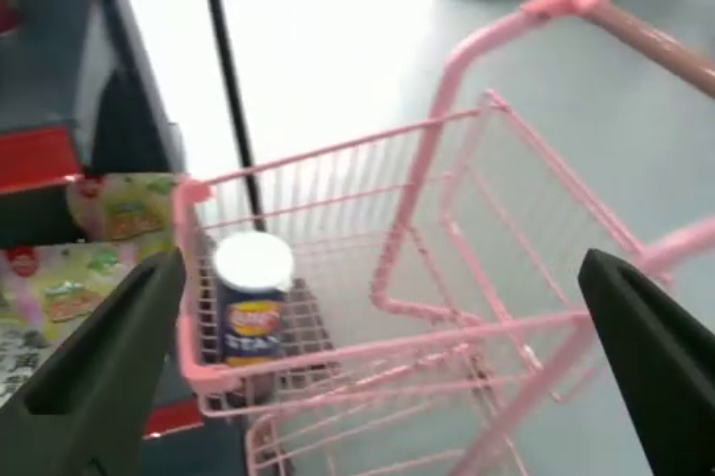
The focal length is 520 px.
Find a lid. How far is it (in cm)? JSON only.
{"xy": [253, 256], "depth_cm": 44.3}
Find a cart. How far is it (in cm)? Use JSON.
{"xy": [351, 465], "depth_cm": 114.0}
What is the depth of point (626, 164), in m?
2.01
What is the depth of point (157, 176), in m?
0.75
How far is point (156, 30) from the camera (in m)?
2.63
